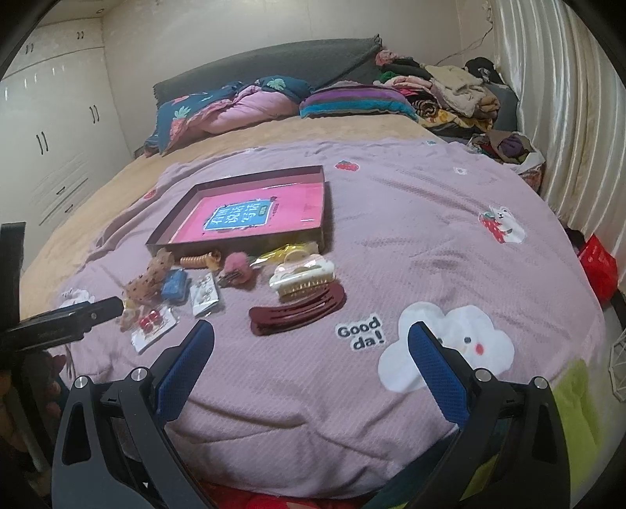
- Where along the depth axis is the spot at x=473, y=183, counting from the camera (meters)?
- Estimated at 0.406 m.
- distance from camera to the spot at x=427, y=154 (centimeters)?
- 55.8 cm, roughly.
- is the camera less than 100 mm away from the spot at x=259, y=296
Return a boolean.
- False
